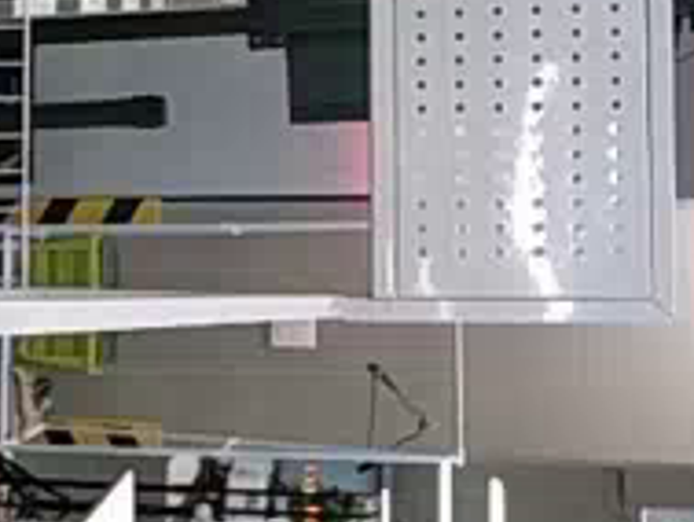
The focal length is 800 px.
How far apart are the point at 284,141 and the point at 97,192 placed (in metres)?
0.556

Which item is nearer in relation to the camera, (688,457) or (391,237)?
(391,237)

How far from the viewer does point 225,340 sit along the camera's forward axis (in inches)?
86.47

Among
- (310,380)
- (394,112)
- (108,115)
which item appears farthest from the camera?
(310,380)

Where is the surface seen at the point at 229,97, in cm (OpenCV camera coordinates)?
(-33.8, -46.4, 223.1)

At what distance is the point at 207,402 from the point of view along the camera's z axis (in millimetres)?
2192

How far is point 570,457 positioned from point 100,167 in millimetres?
1494

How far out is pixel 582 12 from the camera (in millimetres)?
560

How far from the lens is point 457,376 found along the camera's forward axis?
81.48 inches

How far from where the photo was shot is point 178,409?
86.24 inches

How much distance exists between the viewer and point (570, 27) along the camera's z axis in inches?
22.04

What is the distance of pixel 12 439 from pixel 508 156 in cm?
167.4

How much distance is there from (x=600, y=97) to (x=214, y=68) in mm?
1813

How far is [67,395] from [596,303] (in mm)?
1920

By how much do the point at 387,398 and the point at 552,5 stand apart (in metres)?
1.717

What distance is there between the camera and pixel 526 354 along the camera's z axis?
2.248 meters

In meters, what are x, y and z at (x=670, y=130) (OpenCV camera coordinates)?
(0.204, -0.085, 0.564)

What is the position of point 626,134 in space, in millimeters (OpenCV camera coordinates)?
(177, -83, 562)

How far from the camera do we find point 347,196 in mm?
2240

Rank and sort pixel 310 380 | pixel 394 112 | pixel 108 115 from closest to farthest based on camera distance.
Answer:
pixel 394 112
pixel 108 115
pixel 310 380

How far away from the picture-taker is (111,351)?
1.995 metres

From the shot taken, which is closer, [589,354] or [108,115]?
[108,115]
